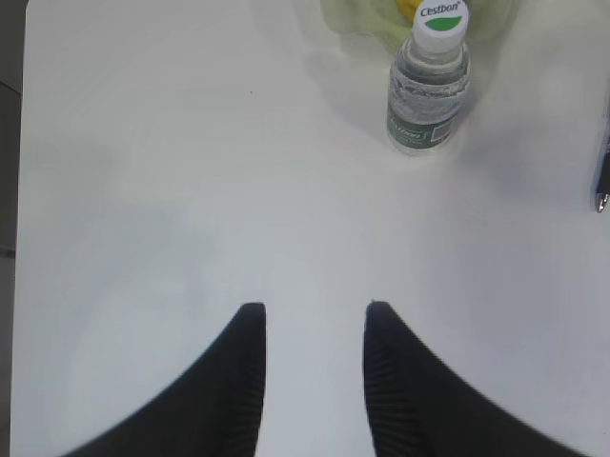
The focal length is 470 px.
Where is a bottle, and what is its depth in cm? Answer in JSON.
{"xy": [431, 67], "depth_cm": 31.1}
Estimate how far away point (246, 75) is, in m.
0.496
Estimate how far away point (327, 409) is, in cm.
40.6
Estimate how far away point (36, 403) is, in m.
0.450
